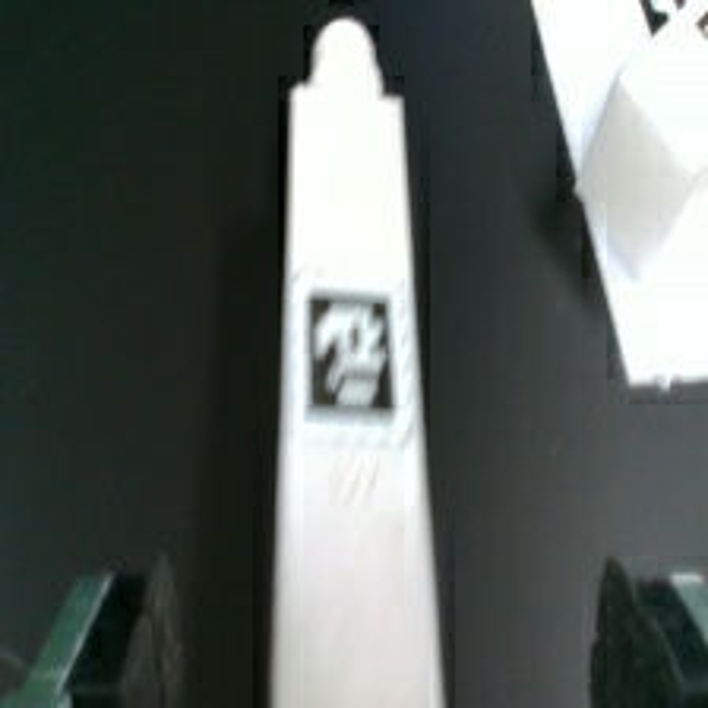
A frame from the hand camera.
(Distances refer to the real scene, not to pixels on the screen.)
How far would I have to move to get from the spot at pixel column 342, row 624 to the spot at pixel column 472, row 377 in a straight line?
7.3 cm

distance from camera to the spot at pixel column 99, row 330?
14.4 cm

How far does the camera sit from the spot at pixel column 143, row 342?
14.4 cm

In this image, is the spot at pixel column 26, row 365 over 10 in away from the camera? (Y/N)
N

